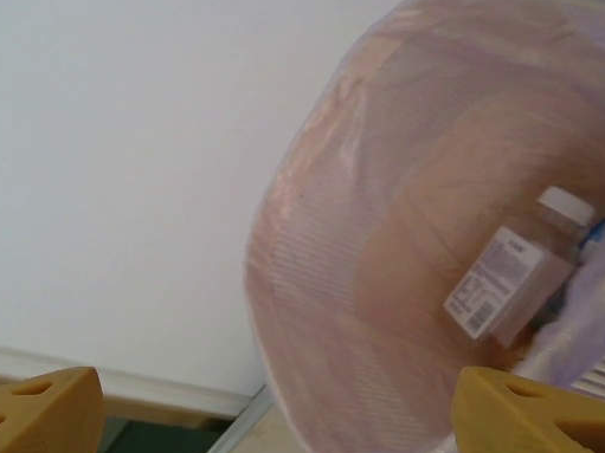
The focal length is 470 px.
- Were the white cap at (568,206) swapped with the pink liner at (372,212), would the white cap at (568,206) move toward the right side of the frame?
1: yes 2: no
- 2
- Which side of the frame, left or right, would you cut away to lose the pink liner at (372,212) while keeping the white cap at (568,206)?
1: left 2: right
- 1
